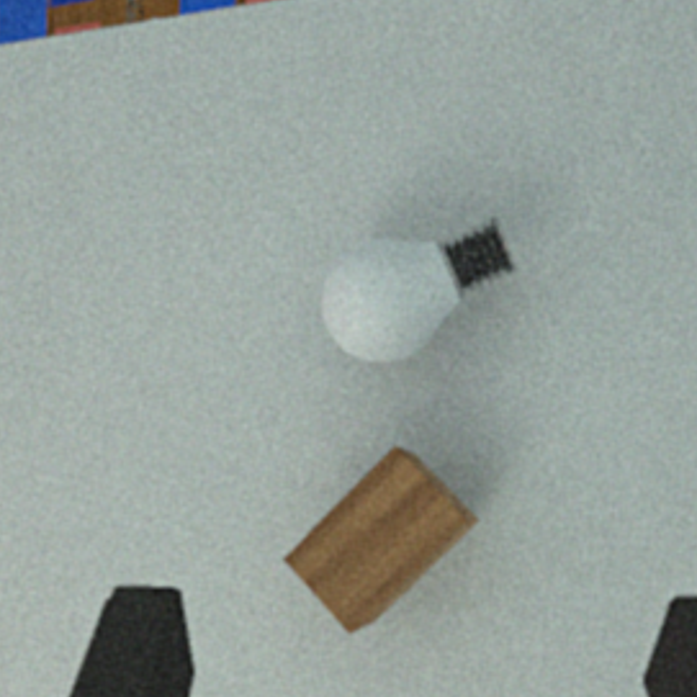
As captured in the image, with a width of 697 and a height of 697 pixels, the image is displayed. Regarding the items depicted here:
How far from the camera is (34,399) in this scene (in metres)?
0.270

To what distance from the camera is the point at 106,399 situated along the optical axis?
0.262m

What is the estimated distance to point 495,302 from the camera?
0.767 feet

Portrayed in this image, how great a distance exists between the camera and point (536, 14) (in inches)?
9.81

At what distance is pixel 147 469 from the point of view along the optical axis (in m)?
0.253

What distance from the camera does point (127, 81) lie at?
0.285 meters

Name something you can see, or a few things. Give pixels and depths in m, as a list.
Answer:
- bulb [405,289]: 0.210 m
- block [379,538]: 0.201 m

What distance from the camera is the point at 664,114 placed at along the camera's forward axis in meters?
0.232

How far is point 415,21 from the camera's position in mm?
260
